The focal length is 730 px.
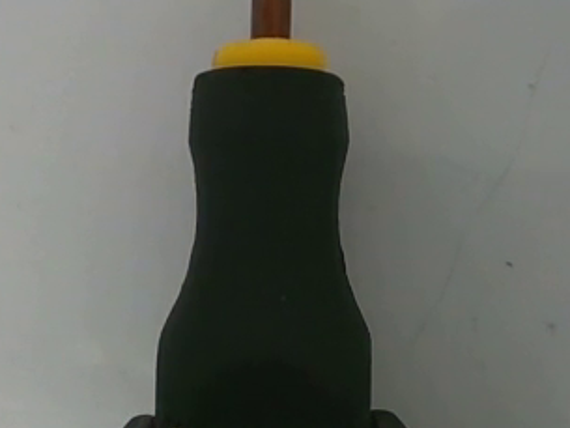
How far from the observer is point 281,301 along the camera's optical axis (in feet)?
0.25

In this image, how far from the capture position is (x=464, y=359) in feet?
0.34

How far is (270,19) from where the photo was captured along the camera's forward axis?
88 mm

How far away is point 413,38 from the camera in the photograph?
0.10 meters

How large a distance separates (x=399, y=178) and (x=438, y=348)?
0.080 feet

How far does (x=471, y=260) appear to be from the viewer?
0.331ft

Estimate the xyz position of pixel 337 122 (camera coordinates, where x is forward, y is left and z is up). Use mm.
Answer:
(83, -6, 10)

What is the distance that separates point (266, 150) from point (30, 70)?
0.05m

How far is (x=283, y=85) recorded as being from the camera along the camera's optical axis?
7.9 cm

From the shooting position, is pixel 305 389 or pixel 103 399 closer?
pixel 305 389

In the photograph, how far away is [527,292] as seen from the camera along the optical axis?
10.0cm

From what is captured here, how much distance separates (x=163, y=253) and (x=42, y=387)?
0.100ft

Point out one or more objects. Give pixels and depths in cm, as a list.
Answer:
- screwdriver [264, 299]: 7.6 cm

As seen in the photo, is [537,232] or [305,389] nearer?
[305,389]

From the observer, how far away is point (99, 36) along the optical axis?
106 mm

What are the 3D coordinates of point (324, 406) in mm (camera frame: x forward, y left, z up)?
(74, -4, -19)

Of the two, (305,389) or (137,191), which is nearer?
(305,389)

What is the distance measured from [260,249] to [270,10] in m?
0.03
